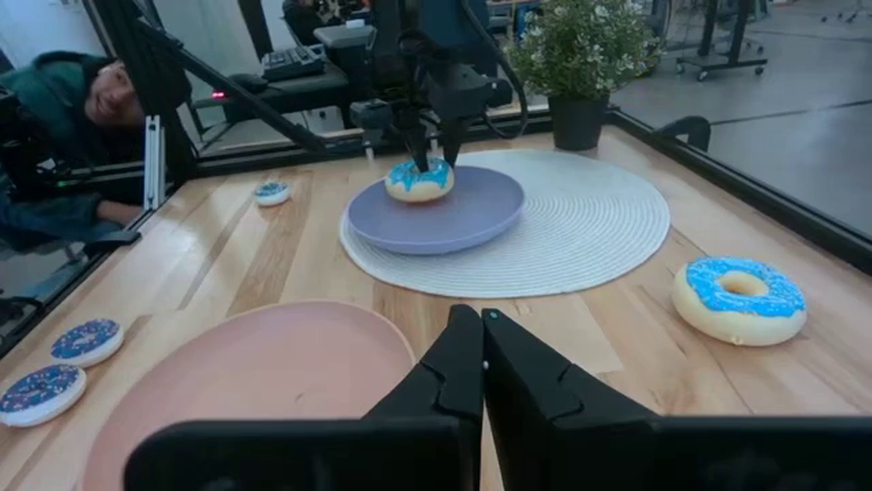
Relative to where the hand is now, is the dark blue sprinkled donut at 86,336 left or right? Answer: The answer is left.
how far do my fingers have to go to hit the pink plate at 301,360, each way
In mm, please. Answer: 111 mm to the left, 136 mm down and 181 mm forward, relative to the hand.
How much left-right adjustment before the fingers are lined up with the small white donut at 413,186 (mm)? Answer: Close to 38 mm to the left.
Distance the end effector must still advance to draw level with the dark blue sprinkled donut at 86,336 (mm)? Answer: About 220 mm along the axis.
